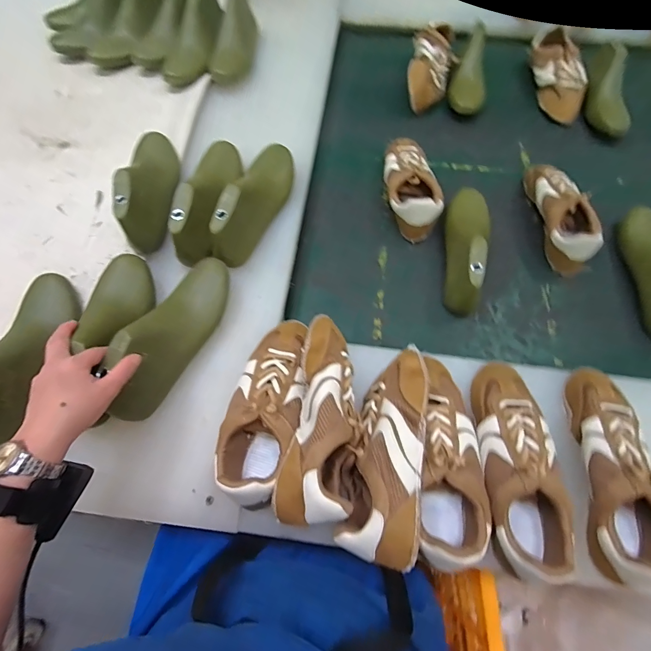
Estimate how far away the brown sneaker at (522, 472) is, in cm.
39.9
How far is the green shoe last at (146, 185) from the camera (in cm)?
56.8
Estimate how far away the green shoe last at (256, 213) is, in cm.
55.4
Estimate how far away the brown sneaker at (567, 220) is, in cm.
61.3
